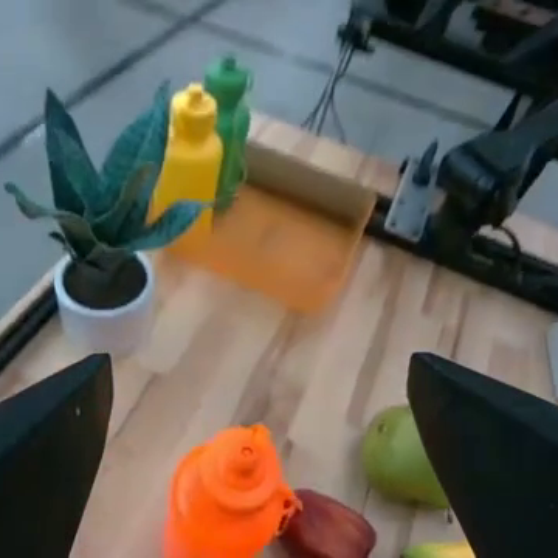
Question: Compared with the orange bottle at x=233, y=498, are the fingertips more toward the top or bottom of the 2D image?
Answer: top

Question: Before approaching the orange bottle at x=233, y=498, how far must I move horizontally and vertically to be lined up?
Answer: 0.3cm left, then 14.4cm down

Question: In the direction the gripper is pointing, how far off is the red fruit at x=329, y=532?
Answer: 19.7cm

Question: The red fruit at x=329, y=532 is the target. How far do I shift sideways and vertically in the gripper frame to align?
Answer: 7.4cm right, then 25.3cm down

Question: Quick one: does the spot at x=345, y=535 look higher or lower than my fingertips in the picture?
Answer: lower

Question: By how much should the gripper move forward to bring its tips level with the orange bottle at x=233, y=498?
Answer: 11.6cm

